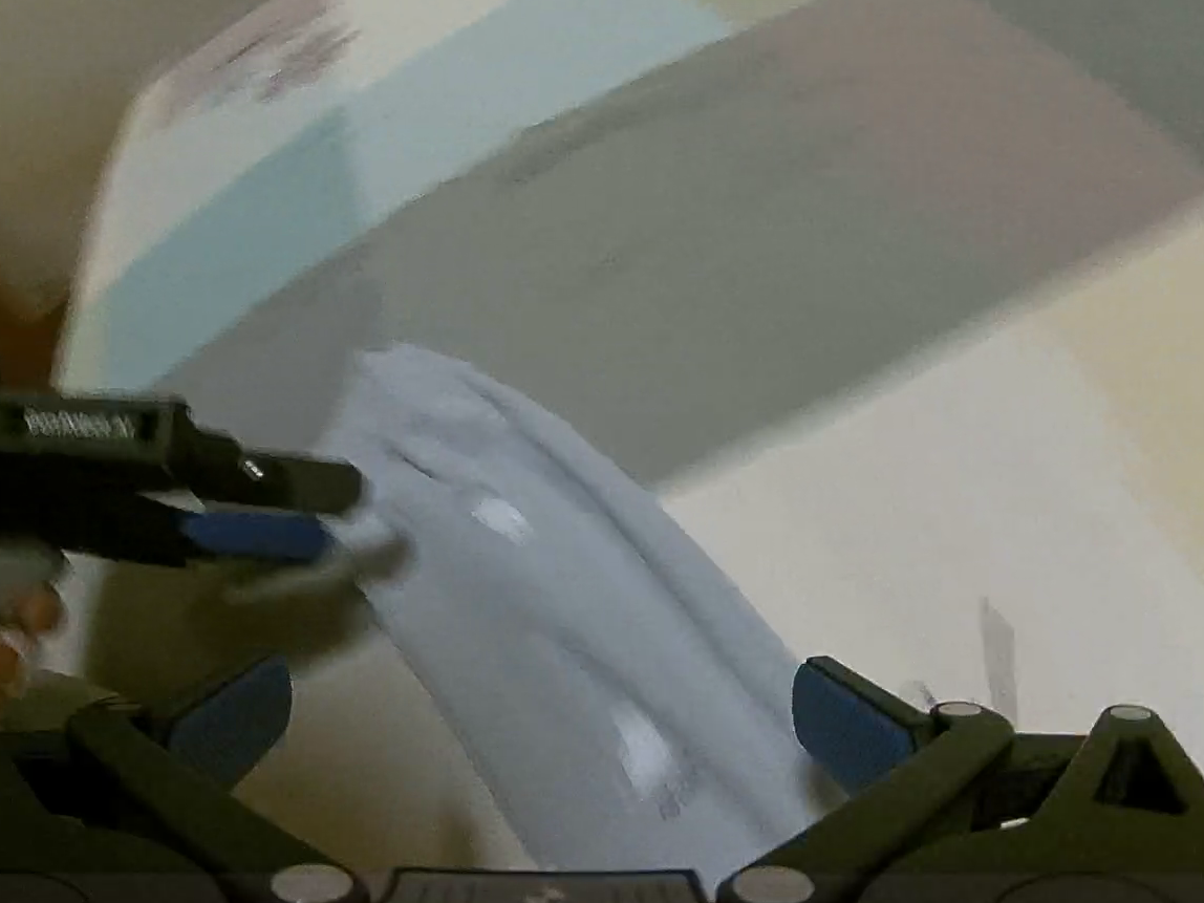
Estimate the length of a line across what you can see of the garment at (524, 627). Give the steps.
Real size ≈ 8.9 cm
Endpoints: (428, 690), (680, 528)
Size in the image = √((680 − 428)² + (690 − 528)²) = 300 px
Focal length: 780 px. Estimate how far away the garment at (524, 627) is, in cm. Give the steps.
Depth = focal length × real size ÷ size in the image = 780 × 8.9 ÷ 300 = 23.1 cm
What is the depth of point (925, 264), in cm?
22.5
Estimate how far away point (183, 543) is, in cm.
20.7
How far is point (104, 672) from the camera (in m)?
0.286
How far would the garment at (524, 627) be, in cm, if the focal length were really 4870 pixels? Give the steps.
Depth = focal length × real size ÷ size in the image = 4870 × 8.9 ÷ 300 = 144.5 cm
